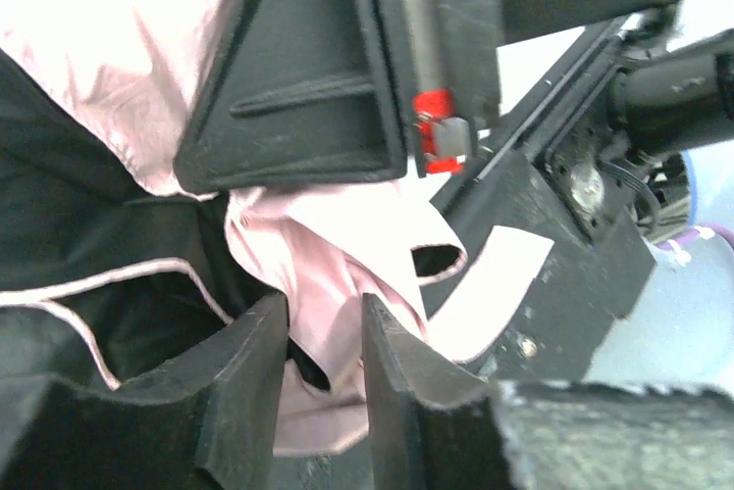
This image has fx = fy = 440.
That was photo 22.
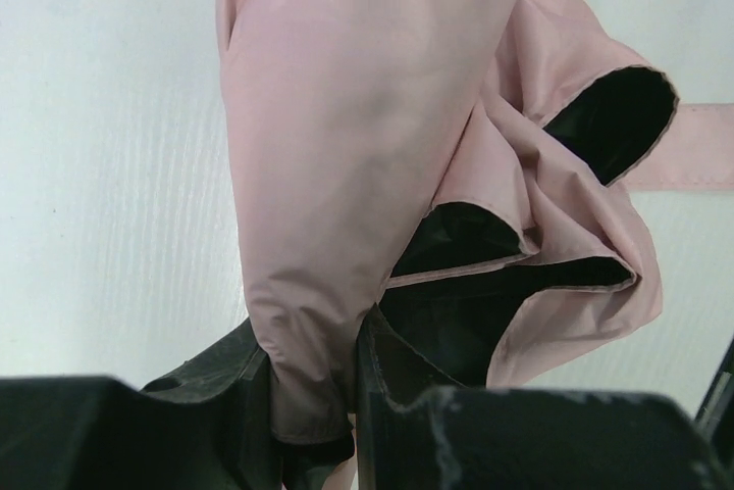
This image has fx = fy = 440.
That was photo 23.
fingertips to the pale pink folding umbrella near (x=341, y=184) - 0.06 metres
